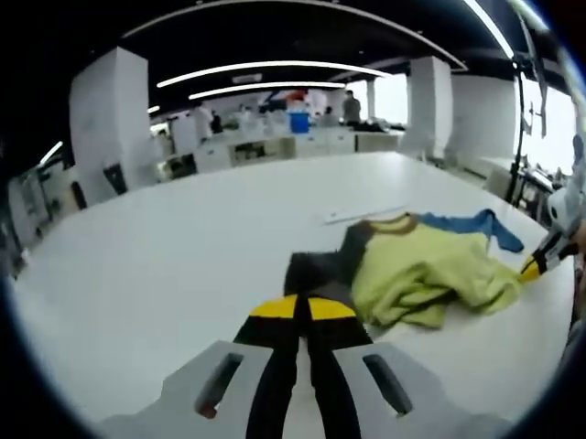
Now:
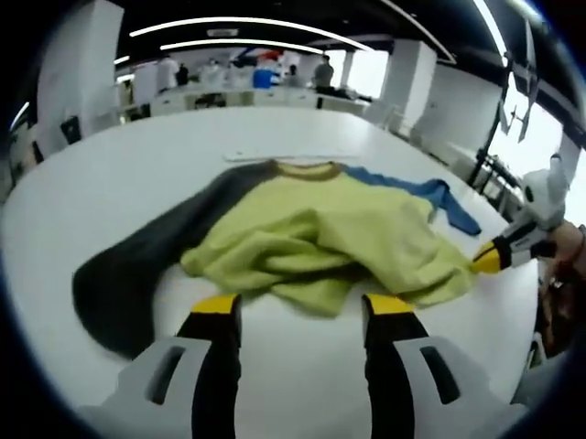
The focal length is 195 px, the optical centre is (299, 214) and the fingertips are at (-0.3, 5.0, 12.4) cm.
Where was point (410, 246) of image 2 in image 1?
[479, 274]
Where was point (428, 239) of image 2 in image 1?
[488, 266]
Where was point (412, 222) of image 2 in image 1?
[478, 257]
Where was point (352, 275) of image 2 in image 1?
[446, 300]
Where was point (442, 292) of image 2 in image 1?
[500, 301]
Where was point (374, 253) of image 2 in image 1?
[461, 283]
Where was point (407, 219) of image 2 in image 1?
[475, 256]
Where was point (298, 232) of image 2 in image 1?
[414, 278]
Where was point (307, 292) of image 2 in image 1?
[425, 315]
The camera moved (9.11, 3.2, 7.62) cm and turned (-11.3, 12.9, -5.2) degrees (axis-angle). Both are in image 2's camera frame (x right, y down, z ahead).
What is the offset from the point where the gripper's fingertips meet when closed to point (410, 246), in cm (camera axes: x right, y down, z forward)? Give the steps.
Same point in image 1: (479, 274)
Lens distortion: too large to triangulate
Depth: about 17.1 cm
Right of the camera: about 11.1 cm
Down from the camera: about 3.2 cm
Offset = (right, down, depth) - fingertips = (11.1, 3.2, 17.1) - (-0.3, 5.0, 12.4) = (11.4, -1.8, 4.7) cm
Between the fingers? no
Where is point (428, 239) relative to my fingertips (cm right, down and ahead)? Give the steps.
Same point in image 1: (488, 266)
Lens distortion: too large to triangulate
Depth: about 19.8 cm
Right of the camera: about 15.5 cm
Down from the camera: about 3.0 cm
Offset = (right, down, depth) - fingertips = (15.5, 3.0, 19.8) - (-0.3, 5.0, 12.4) = (15.8, -2.0, 7.4) cm
Between the fingers? no
